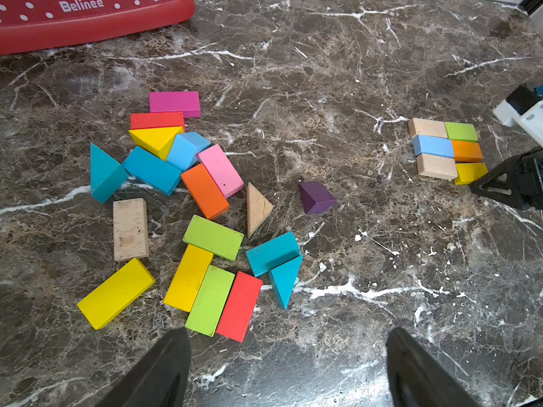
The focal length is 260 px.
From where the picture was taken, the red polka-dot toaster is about 27.7 cm away.
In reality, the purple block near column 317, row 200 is 3.5 cm wide.
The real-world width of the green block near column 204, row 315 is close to 3.0 cm.
